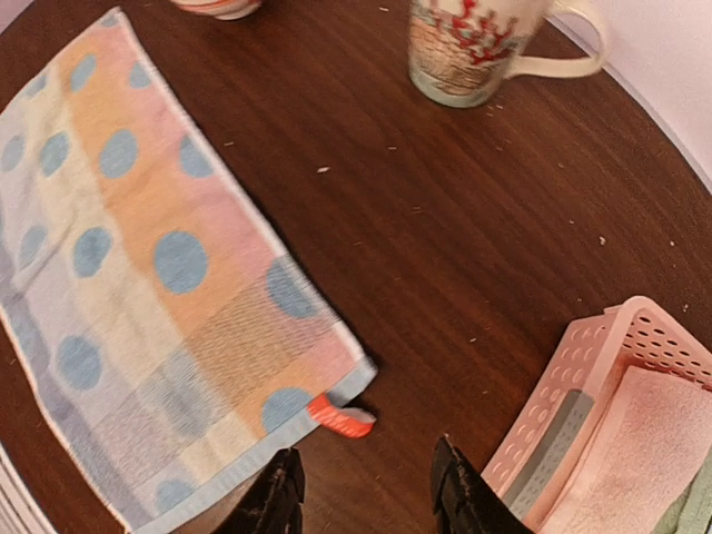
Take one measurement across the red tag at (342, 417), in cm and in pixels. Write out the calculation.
True span ≈ 4.3 cm
Opposite edges: (309, 403), (371, 430)
Span in the image = √((371 − 309)² + (430 − 403)²) = 68 px
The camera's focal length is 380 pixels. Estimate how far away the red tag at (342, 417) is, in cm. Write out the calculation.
Distance = focal length × true span / span in the image = 380 × 4.3 / 68 = 24.0 cm
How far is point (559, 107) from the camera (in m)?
0.281
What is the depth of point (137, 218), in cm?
26.0
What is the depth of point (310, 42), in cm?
29.0
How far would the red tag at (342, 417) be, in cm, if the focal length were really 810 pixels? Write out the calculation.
Distance = focal length × true span / span in the image = 810 × 4.3 / 68 = 51.2 cm
